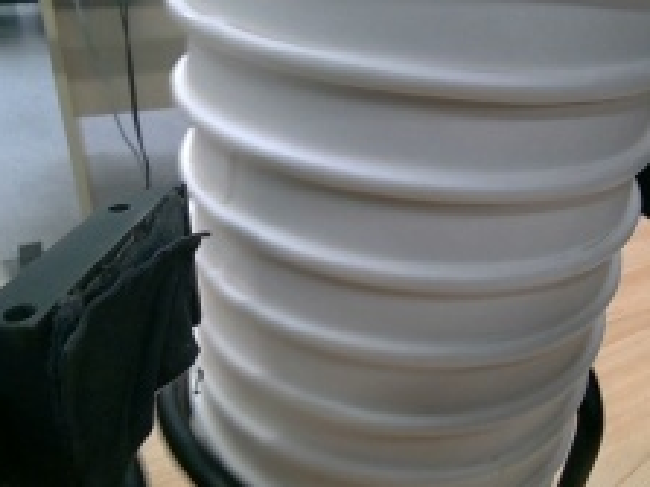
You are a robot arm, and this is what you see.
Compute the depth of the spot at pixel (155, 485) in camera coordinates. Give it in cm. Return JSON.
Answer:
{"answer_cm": 28}
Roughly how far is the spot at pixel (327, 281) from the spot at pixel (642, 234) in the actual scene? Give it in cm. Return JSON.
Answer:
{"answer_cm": 43}
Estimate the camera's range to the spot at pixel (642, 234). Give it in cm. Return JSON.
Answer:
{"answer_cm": 44}
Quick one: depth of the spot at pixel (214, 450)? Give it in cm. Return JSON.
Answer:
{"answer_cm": 11}
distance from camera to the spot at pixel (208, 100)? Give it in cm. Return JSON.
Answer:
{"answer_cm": 8}
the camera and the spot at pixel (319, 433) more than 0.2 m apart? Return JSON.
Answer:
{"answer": false}
